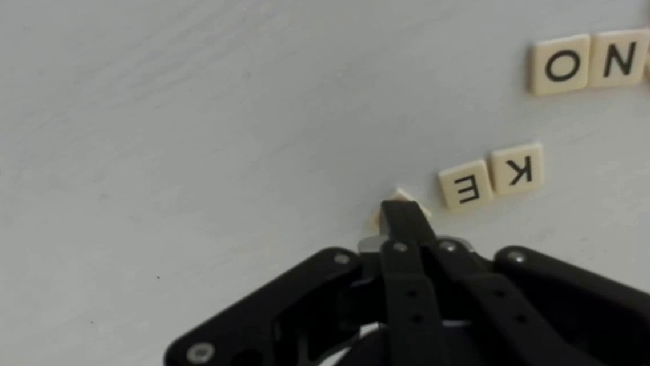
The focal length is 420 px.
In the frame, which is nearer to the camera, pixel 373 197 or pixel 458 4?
pixel 458 4

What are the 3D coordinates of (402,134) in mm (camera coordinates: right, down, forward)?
(30, -19, 163)

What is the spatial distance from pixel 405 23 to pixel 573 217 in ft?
0.358

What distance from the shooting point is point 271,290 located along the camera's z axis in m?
0.107

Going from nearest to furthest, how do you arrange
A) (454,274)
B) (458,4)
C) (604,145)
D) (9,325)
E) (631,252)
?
(454,274), (458,4), (604,145), (631,252), (9,325)

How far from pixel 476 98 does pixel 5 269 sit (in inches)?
8.63

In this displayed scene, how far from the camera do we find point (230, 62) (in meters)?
0.152

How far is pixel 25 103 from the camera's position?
0.160 metres

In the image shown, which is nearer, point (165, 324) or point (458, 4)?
point (458, 4)

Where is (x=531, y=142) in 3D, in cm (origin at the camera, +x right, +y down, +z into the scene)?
(8.1, -1.6, 16.4)

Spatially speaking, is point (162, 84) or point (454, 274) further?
point (162, 84)

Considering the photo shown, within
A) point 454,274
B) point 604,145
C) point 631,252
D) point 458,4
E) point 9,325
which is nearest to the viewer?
point 454,274

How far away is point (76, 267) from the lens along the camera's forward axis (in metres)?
0.193

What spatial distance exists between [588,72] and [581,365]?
0.371 feet

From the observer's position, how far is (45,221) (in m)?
0.183

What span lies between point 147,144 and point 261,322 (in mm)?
102

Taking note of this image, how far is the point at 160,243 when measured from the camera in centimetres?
18.6

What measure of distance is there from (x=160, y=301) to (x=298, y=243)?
0.245 feet

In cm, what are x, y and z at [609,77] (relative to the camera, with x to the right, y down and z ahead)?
(10.1, -3.8, 14.8)

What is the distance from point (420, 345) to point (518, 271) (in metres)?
0.051

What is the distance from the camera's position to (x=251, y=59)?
0.497ft

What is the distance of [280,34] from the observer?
0.148 metres

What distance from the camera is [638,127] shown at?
0.160m
